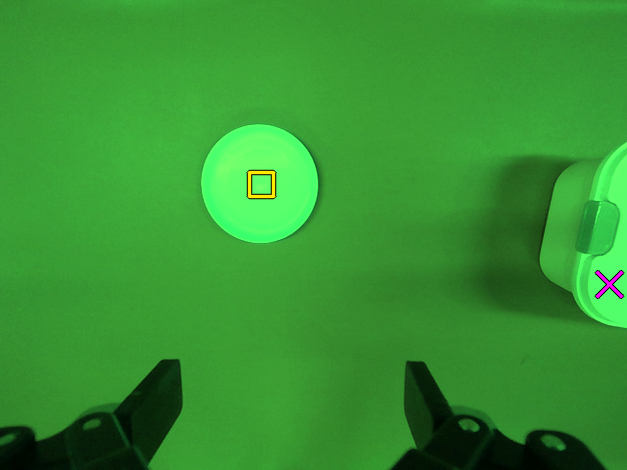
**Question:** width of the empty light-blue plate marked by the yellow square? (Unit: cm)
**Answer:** 18.6 cm.

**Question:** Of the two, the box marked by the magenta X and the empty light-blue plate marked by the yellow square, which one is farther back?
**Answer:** The empty light-blue plate.

